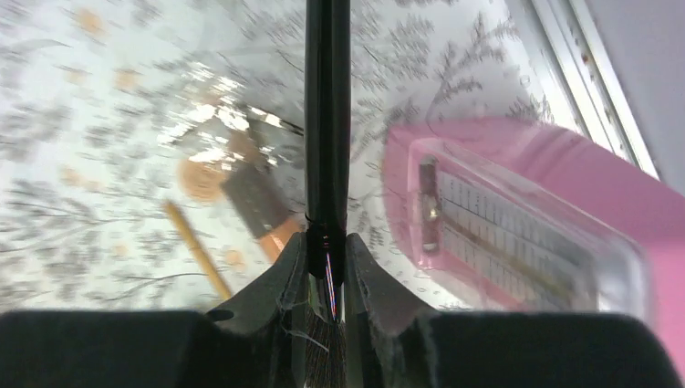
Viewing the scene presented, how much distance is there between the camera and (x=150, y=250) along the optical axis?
0.306 meters

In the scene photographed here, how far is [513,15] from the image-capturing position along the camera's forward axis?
26.5 centimetres

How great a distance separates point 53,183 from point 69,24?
120mm

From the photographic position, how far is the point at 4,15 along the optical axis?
0.275m

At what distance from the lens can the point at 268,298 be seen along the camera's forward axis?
0.273ft

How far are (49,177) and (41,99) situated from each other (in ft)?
0.194

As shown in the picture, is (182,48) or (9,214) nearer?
(182,48)

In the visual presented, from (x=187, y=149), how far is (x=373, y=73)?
14.7cm

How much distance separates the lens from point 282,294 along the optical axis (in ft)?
0.282

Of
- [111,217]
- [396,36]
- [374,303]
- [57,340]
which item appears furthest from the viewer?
[111,217]

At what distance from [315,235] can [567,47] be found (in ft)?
0.810

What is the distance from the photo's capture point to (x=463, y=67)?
272 mm

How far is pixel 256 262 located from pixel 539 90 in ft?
0.783

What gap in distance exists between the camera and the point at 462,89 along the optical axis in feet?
0.903

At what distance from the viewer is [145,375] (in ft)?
0.099

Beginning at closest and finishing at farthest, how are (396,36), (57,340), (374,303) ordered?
1. (57,340)
2. (374,303)
3. (396,36)

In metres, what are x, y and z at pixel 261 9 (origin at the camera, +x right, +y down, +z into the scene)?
(-0.056, -0.127, 0.269)

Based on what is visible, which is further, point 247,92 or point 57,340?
point 247,92

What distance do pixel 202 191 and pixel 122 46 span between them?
119 mm

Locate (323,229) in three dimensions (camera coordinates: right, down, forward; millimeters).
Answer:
(-6, 12, 131)

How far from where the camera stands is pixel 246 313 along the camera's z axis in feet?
0.244

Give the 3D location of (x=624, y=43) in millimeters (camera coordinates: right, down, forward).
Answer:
(193, -103, 274)
